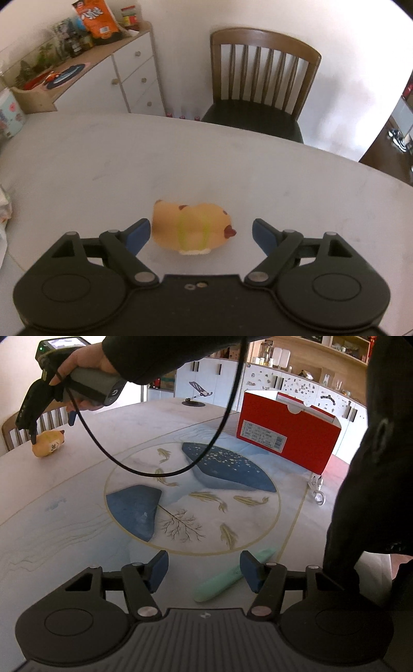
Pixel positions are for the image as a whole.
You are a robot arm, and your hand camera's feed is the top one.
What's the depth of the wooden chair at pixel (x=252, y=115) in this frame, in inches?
29.2 in.

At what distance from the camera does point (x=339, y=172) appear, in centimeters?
22.9 cm.

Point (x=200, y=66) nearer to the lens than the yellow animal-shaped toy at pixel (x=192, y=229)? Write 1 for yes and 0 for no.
0

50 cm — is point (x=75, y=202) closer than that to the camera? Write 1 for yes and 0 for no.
1

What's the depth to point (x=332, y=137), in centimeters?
86.4 cm.

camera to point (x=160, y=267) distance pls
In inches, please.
6.4 in.

